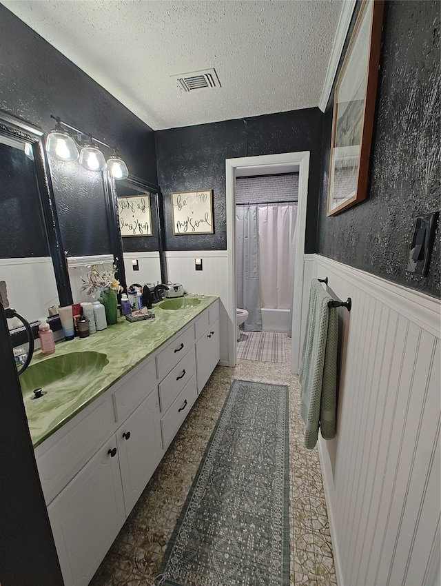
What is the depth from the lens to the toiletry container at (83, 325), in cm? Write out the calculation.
Opposite edges: (81, 315), (83, 337)
Actual size parallel to the image plane ≈ 13.7 cm
Size in pixels = √((83 - 81)² + (337 - 315)²) = 22 px
Focal length ≈ 230 px
Depth = focal length × actual size / size in pixels = 230 × 13.7 / 22 = 143.2 cm
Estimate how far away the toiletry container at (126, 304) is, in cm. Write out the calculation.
Opposite edges: (123, 293), (127, 315)
Actual size parallel to the image plane ≈ 18.0 cm
Size in pixels = √((127 - 123)² + (315 - 293)²) = 22 px
Depth = focal length × actual size / size in pixels = 230 × 18.0 / 22 = 188.2 cm
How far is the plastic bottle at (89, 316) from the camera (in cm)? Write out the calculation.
Opposite edges: (86, 302), (92, 334)
Actual size parallel to the image plane ≈ 20.8 cm
Size in pixels = √((92 - 86)² + (334 - 302)²) = 33 px
Depth = focal length × actual size / size in pixels = 230 × 20.8 / 33 = 145.0 cm
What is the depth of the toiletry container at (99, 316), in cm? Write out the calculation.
Opposite edges: (97, 301), (102, 330)
Actual size parallel to the image plane ≈ 19.7 cm
Size in pixels = √((102 - 97)² + (330 - 301)²) = 29 px
Depth = focal length × actual size / size in pixels = 230 × 19.7 / 29 = 156.2 cm
